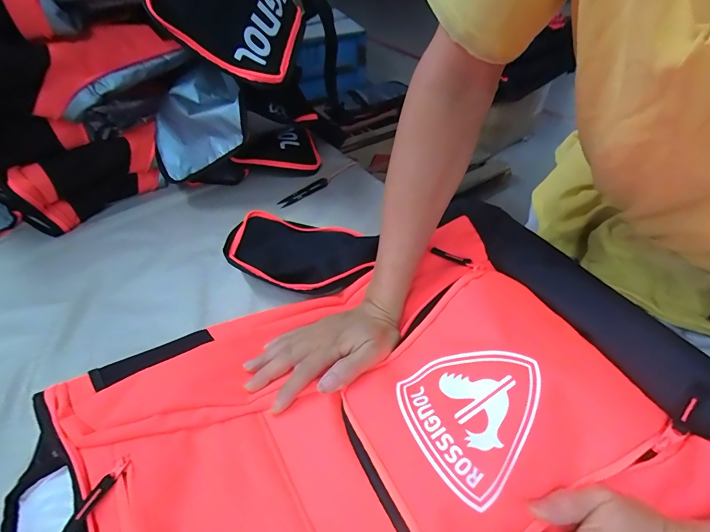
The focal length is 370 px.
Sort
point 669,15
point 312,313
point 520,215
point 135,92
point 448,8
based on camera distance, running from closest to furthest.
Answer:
1. point 669,15
2. point 448,8
3. point 312,313
4. point 135,92
5. point 520,215

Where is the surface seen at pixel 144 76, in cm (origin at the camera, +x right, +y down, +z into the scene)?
(-31.1, -28.1, 54.3)

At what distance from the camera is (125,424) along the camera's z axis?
13.67 inches

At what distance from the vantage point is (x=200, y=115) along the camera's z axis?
1.792ft

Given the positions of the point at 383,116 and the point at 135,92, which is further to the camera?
the point at 383,116

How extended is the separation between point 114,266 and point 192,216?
5.41 inches

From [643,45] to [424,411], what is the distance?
298 millimetres

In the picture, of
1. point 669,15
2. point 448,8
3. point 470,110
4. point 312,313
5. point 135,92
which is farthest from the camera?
point 135,92

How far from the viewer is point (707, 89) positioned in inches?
7.78

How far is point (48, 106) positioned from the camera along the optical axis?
0.498 metres

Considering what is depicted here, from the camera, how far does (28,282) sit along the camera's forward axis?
0.526 m

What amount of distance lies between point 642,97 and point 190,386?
0.446 metres

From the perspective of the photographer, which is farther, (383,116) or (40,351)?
(383,116)

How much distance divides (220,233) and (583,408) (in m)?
0.518

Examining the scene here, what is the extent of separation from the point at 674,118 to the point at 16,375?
2.206 ft

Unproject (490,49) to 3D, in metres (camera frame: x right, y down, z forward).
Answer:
(0.109, -0.175, 0.296)

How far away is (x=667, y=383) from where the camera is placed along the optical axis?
0.328 m

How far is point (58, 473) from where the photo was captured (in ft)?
1.048

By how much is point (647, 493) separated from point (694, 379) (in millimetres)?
106

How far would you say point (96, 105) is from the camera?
0.538 m

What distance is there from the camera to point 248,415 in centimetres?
36.4

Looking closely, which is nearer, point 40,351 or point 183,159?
point 40,351

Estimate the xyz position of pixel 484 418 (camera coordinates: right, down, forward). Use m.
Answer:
(0.109, 0.129, 0.311)
